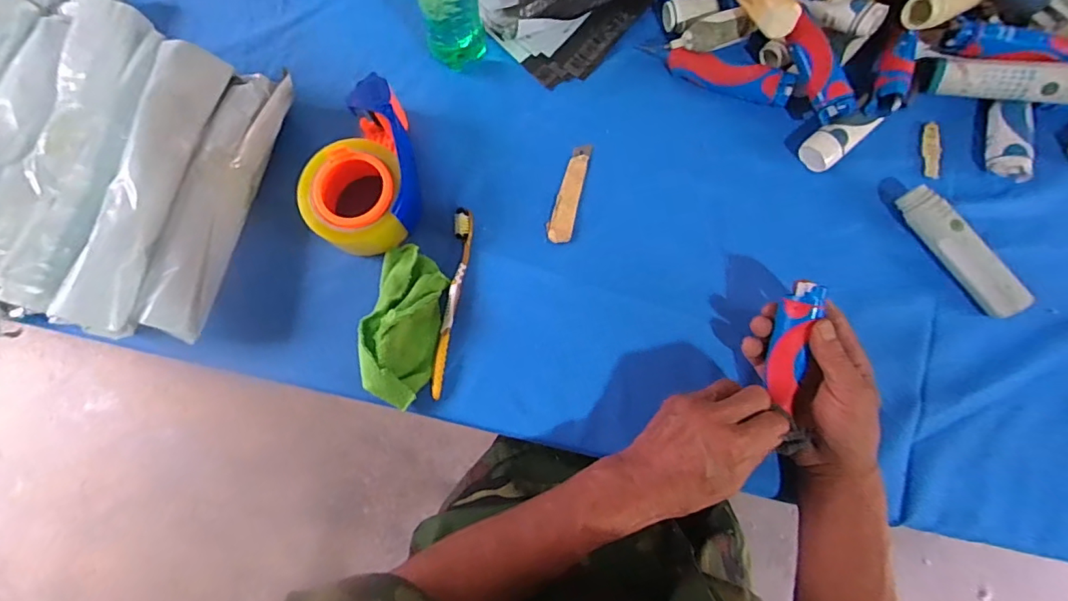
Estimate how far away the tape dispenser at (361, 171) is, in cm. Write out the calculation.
Opposite edges: (372, 73), (372, 256)
Physical span parallel to the image plane: about 18.0 cm
Span in the image = 256 - 73 = 183 px
Focal length: about 500 px
Depth = focal length * physical span / span in the image = 500 * 18.0 / 183 = 49.2 cm
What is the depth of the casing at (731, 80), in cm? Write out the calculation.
Opposite edges: (665, 62), (792, 91)
Physical span parallel to the image plane: about 13.5 cm
Span in the image = sqrt((792 - 665)^2 + (91 - 62)^2) = 130 px
Depth = focal length * physical span / span in the image = 500 * 13.5 / 130 = 51.9 cm
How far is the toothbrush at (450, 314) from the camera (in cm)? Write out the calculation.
Opposite edges: (465, 209), (439, 399)
Physical span parallel to the image plane: about 18.4 cm
Span in the image = sqrt((465 - 439)^2 + (399 - 209)^2) = 192 px
Depth = focal length * physical span / span in the image = 500 * 18.4 / 192 = 47.9 cm
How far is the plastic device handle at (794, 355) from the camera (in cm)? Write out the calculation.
Opposite edges: (814, 283), (773, 401)
Physical span parallel to the image plane: about 10.7 cm
Span in the image = sqrt((814 - 773)^2 + (401 - 283)^2) = 125 px
Depth = focal length * physical span / span in the image = 500 * 10.7 / 125 = 42.8 cm
